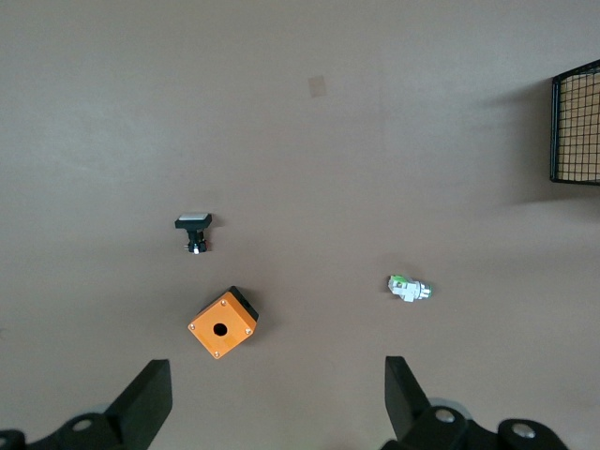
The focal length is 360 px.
[INFO] jaw tip to the orange box @ 226,322 distance (inches): 16.1
